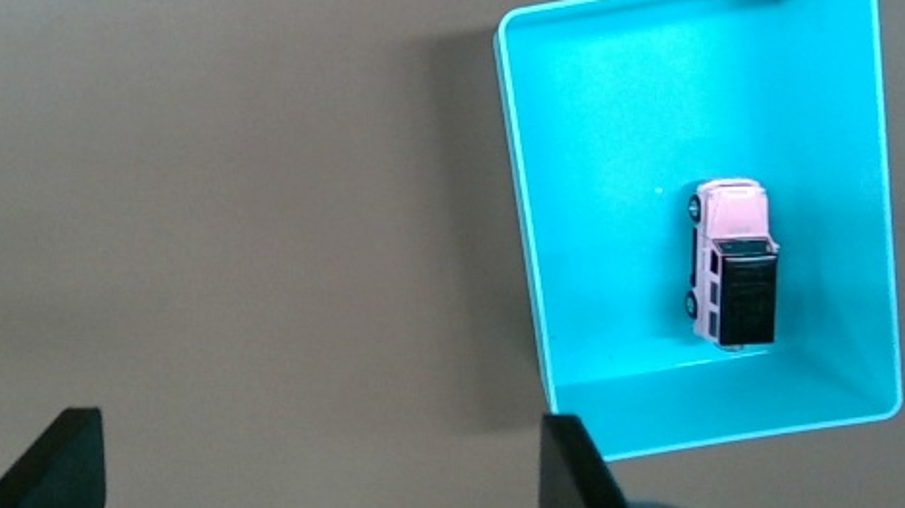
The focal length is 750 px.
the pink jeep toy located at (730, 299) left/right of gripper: right
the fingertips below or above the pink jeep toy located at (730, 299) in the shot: below
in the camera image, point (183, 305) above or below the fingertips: above
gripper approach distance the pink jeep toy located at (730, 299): 0.35 meters
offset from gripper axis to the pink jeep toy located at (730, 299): right 0.26 meters, down 0.08 meters
